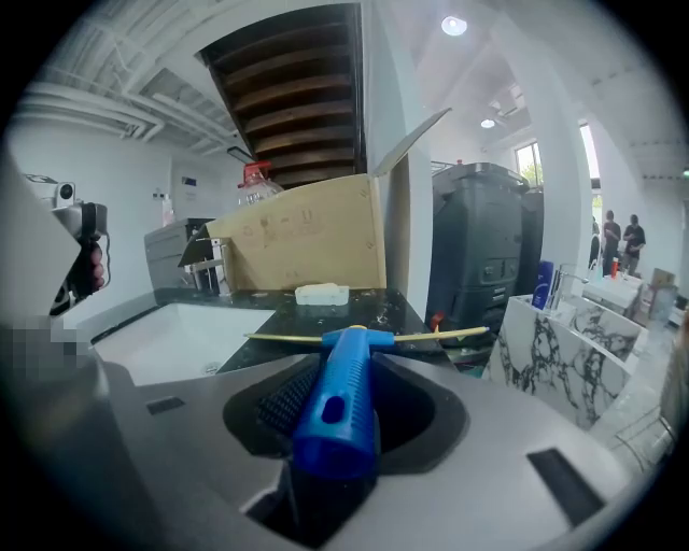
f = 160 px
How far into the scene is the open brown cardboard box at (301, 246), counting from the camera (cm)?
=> About 41.3 cm.
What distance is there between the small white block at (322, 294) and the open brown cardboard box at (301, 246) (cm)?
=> About 14.4 cm.
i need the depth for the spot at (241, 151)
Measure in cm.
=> About 205.1 cm.
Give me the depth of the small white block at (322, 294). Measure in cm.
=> About 35.6 cm.
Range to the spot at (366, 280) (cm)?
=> About 44.2 cm.
